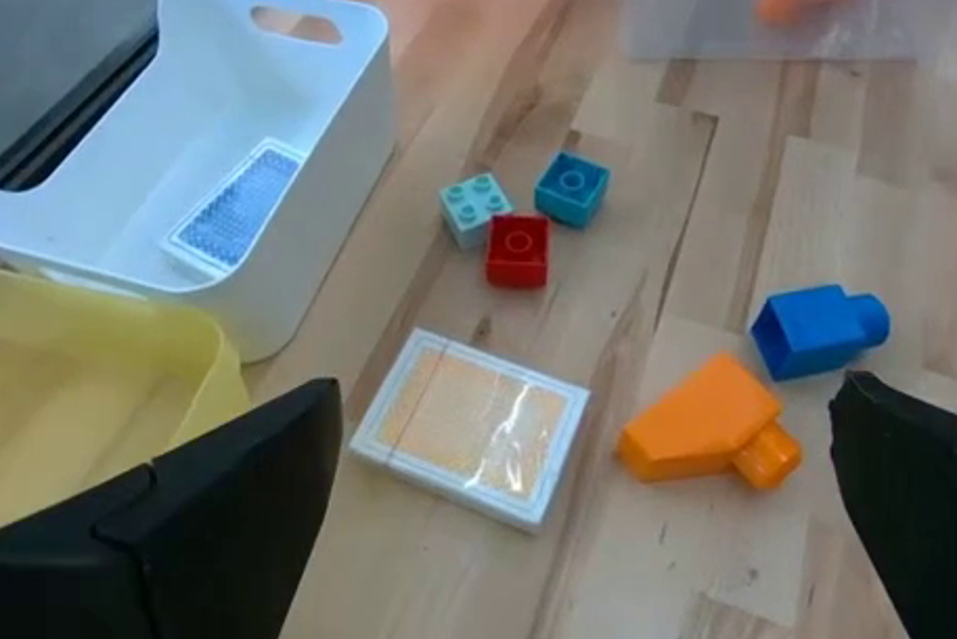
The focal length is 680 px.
[request] Does hugging the right side of the frame give less or more clearance from the blue brick near (815, 327) than hugging the left side?
[reply] less
[request] Does dragging the translucent yellow plastic tray near (28, 382) leftward take it away from the middle of the image?
[reply] yes
[request] Which way should the wrist camera pan, left or right, to push the blue brick near (815, 327) out of the image soonest?
[reply] left
